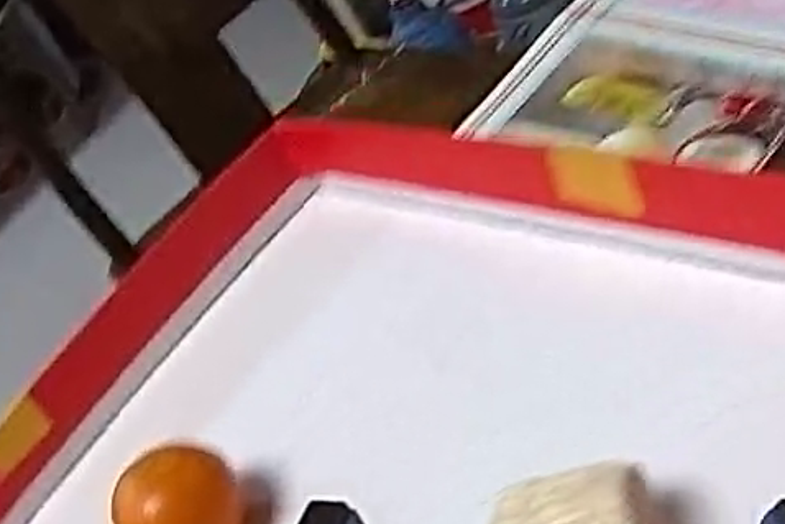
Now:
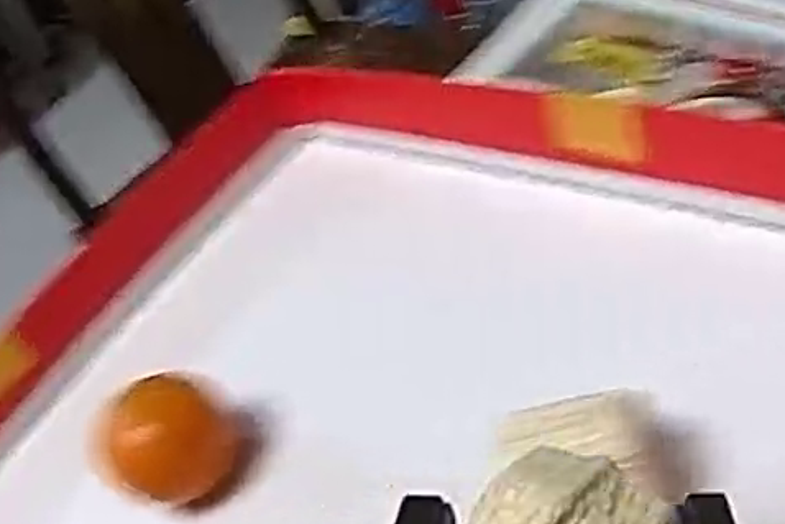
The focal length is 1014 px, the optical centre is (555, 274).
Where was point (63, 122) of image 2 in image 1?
[97, 157]
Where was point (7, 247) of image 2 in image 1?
[45, 285]
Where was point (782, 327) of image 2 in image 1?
[784, 384]
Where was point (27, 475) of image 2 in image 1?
out of view
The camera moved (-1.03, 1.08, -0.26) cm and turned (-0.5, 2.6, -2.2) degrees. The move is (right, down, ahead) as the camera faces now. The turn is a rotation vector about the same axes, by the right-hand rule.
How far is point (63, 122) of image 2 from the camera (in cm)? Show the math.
In image 1: (97, 157)
Lens distortion: too large to triangulate
Depth ≈ 313.9 cm
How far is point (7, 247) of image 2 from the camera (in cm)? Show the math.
In image 1: (45, 285)
Lens distortion: too large to triangulate
Depth ≈ 257.9 cm
